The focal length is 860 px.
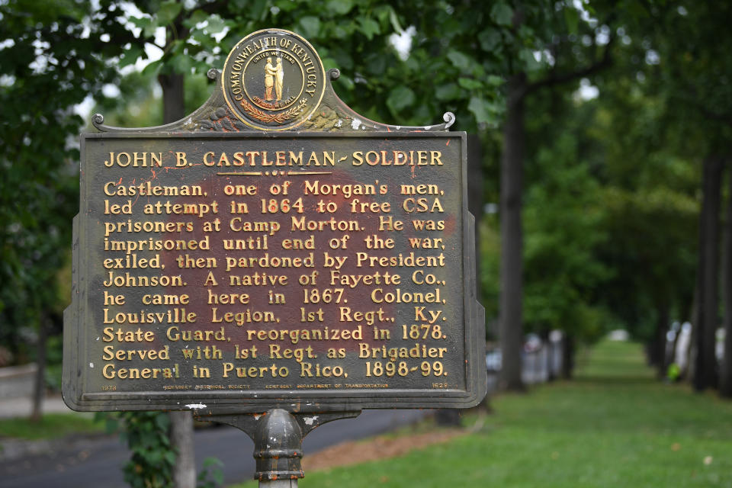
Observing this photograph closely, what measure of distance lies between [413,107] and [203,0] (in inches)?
95.7

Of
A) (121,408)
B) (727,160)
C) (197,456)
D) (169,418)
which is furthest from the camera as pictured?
(727,160)

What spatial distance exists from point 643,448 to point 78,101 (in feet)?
32.3

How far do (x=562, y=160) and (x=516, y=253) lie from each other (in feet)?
31.3

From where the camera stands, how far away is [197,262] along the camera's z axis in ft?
16.9

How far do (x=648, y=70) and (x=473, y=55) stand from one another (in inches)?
726

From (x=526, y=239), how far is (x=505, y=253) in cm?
865

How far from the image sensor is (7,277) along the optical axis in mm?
10414

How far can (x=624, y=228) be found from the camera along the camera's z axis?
121ft

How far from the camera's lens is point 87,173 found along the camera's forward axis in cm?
522

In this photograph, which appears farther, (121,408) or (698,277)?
(698,277)

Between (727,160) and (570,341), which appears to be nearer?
(727,160)

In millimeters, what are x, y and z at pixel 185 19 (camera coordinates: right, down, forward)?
(-1510, -1881, 7164)

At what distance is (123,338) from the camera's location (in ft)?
16.7

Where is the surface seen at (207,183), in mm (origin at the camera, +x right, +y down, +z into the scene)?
(-973, -373, 5258)

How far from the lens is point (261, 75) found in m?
5.27

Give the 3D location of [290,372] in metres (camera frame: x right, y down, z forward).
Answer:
(-0.45, 0.76, 5.07)

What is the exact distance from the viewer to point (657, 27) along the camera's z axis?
20438 millimetres

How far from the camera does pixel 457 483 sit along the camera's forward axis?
11227mm

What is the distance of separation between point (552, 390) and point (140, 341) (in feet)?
88.9

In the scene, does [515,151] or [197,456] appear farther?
[515,151]

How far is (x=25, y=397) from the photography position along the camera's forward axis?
26.6 meters

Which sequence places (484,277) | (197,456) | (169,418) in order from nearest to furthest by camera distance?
1. (169,418)
2. (197,456)
3. (484,277)
